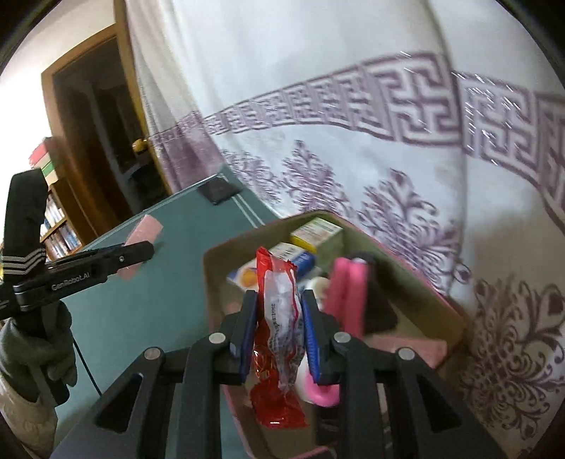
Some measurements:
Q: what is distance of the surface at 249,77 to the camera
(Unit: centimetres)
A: About 22.4 cm.
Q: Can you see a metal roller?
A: No.
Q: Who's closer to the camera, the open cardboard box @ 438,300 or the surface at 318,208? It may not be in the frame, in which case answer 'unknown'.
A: The open cardboard box @ 438,300.
